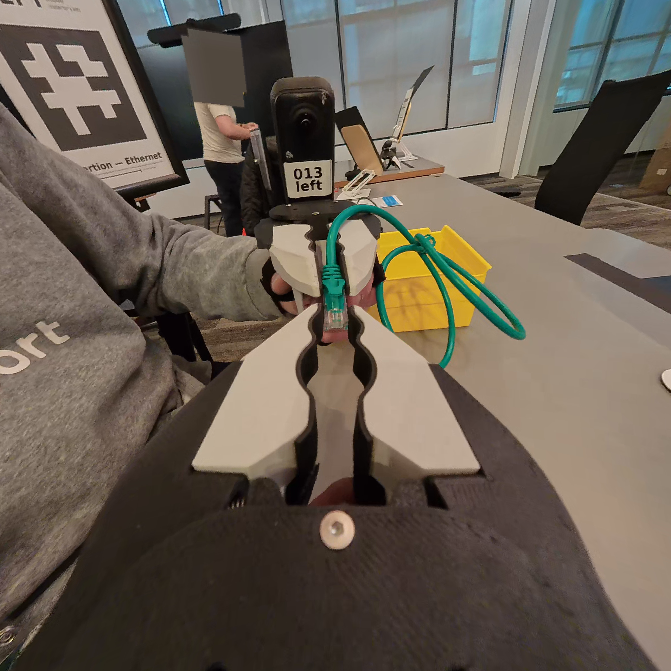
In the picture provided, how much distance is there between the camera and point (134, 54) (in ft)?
1.734

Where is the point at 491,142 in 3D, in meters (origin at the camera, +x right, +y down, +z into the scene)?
(2.453, -3.037, 4.467)

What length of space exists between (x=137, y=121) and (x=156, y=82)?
3645 mm

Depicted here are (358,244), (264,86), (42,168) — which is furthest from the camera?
(264,86)

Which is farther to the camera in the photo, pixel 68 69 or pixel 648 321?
pixel 68 69

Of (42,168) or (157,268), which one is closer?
(42,168)

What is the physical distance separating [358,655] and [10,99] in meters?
0.745

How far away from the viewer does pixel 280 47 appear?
2.842 metres

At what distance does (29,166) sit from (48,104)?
34.4 centimetres

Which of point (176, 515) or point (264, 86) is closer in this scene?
point (176, 515)

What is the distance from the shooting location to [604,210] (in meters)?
2.770

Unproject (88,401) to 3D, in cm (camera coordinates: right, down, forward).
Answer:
(-20.2, 5.4, 23.2)

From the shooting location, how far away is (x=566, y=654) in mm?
38

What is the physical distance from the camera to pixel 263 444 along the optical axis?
68mm

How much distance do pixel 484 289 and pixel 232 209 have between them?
8.811ft

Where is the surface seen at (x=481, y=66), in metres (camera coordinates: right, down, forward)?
(2.056, -3.794, 4.000)

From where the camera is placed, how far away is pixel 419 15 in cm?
370.3

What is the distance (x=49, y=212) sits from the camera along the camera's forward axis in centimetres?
27.9

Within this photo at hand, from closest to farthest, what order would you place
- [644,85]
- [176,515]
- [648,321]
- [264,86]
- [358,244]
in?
[176,515]
[358,244]
[648,321]
[644,85]
[264,86]

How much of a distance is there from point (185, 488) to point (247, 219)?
82.98 inches

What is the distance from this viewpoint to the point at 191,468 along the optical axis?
63 millimetres

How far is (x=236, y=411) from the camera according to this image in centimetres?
7.7

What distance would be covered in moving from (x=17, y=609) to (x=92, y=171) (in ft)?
2.082
